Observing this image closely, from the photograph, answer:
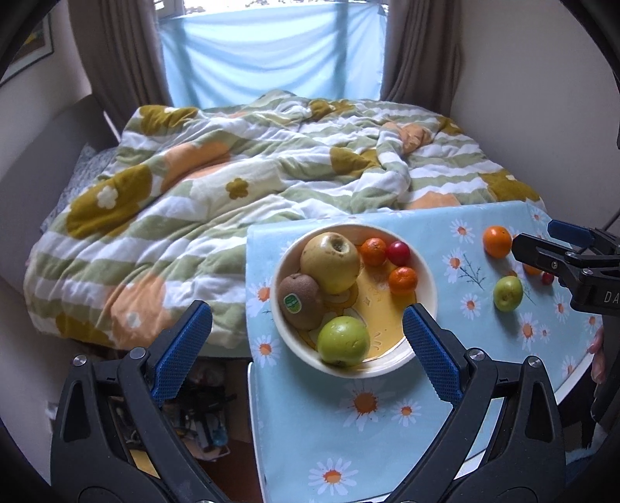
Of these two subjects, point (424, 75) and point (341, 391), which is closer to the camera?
point (341, 391)

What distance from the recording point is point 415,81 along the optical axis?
1.104 meters

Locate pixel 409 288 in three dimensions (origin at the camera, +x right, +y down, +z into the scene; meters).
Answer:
(0.121, 0.062, 0.263)

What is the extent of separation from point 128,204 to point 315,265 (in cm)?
66.2

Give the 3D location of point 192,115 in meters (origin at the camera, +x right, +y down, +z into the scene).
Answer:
(-0.438, -0.459, 0.743)

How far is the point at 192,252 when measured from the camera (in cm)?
55.6

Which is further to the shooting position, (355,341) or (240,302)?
(240,302)

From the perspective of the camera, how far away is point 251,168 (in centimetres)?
67.8

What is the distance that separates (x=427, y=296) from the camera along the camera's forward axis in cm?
26.0

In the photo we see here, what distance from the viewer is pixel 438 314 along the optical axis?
10.67 inches

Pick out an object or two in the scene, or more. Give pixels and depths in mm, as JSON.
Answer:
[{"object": "small green apple", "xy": [507, 292], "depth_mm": 239}]

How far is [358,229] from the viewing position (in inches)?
12.66

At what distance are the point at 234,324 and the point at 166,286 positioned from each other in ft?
0.696

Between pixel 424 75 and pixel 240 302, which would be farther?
pixel 424 75

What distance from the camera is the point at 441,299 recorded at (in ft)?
0.932

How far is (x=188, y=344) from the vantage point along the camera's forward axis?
0.274 ft

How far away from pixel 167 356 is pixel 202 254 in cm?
53.1

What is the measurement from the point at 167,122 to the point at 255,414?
37.17 inches
